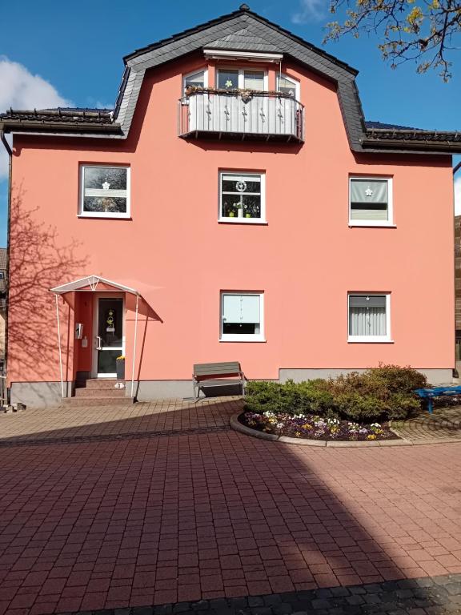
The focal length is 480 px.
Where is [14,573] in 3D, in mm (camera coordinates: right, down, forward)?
(-1668, 2058, 3713)

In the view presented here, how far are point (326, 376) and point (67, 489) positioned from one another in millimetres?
7966

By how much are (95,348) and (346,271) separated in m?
6.78

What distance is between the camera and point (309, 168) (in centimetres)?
1247

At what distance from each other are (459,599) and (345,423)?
5.05 m

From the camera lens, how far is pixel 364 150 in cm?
1234

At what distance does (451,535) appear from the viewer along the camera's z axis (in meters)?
4.27

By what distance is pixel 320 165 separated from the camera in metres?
12.5

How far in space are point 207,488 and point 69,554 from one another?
185 centimetres

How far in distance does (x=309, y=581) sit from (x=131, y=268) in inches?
369

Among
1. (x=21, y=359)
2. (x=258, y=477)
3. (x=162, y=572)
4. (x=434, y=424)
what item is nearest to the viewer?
(x=162, y=572)

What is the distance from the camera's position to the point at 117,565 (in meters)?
3.81

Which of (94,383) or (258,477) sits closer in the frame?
(258,477)

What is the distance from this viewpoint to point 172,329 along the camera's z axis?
12.0 m

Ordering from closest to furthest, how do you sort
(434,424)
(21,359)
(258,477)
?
(258,477), (434,424), (21,359)

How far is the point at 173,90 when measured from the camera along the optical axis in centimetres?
1218

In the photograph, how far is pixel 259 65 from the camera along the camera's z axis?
1262 cm

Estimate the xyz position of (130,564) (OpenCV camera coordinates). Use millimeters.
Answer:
(-797, 2052, 3840)

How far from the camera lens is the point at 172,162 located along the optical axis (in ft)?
39.6

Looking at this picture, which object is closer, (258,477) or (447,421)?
(258,477)

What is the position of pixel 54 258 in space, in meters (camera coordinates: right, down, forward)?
(-4.26, -1.19, 11.64)

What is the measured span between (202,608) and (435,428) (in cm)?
645

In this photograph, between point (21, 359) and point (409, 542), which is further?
point (21, 359)
